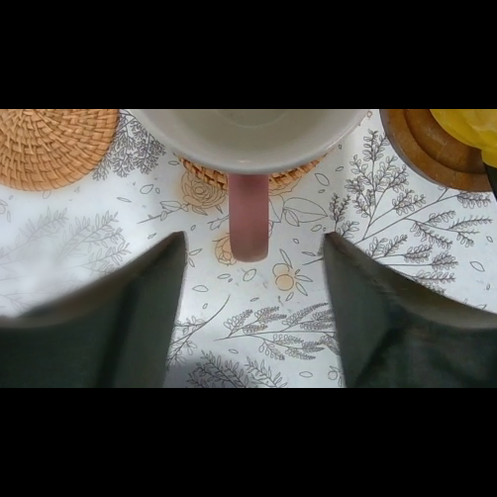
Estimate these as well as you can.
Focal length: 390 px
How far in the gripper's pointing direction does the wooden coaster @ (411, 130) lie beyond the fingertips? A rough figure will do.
Approx. 8 centimetres.
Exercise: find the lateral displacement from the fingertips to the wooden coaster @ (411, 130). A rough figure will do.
It's 8 centimetres right.
